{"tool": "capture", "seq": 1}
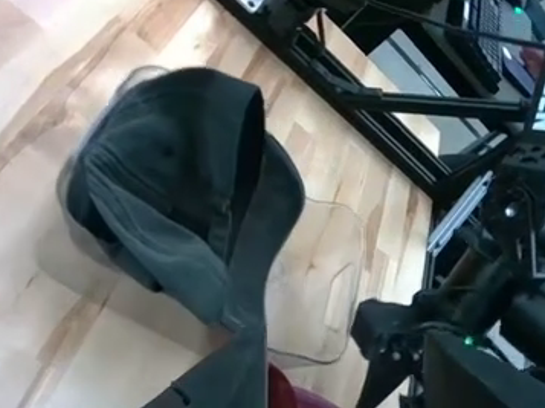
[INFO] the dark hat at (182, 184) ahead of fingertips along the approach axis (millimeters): 299
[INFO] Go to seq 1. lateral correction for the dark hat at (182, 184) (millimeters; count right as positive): -112
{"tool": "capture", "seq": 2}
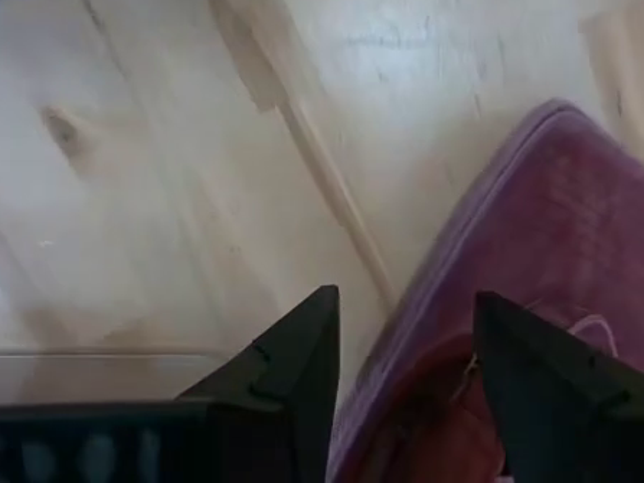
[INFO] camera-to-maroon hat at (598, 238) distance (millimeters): 186
